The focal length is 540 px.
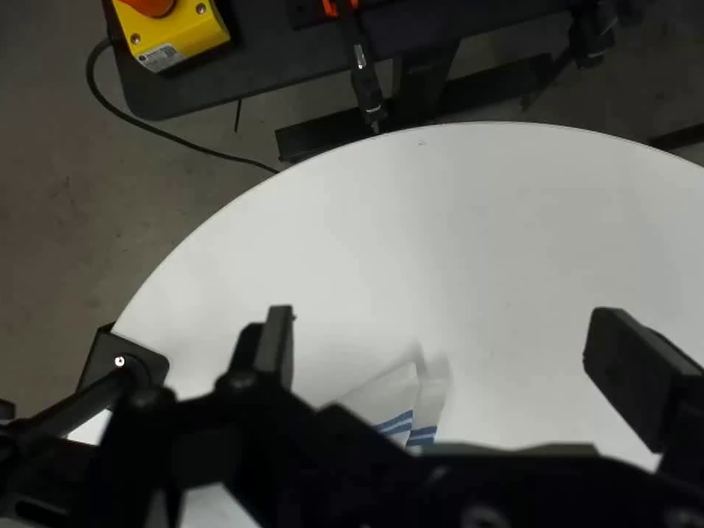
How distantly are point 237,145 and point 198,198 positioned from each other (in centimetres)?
16.6

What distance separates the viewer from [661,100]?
48.51 inches

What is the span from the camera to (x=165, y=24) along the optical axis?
1.485ft

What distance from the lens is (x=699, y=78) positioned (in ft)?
4.011

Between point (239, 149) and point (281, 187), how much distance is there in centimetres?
84.4

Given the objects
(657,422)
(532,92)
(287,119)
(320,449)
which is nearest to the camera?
(320,449)

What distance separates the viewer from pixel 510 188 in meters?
0.529

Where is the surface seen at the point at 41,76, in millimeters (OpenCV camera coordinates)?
(-812, -490, 1386)

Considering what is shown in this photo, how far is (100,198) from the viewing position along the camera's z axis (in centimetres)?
138.6

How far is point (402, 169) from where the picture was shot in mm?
538

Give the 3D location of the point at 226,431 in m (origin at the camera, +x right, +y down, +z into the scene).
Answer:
(-0.026, 0.035, 0.110)

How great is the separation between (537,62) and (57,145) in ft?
3.918

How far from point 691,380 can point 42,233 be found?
1.571m

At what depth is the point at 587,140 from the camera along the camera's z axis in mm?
514

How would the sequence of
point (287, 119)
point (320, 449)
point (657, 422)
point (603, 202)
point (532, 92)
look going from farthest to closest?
point (287, 119), point (532, 92), point (603, 202), point (657, 422), point (320, 449)

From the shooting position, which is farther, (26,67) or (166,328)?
(26,67)

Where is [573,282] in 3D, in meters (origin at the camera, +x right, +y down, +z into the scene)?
(0.215, 0.018, 0.530)

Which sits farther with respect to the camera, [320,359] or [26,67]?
[26,67]

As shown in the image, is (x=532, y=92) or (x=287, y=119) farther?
(x=287, y=119)

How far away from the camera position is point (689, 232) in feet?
1.690

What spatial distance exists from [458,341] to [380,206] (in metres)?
0.157

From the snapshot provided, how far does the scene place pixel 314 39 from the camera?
0.475 metres

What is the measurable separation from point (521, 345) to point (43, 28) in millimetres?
1456
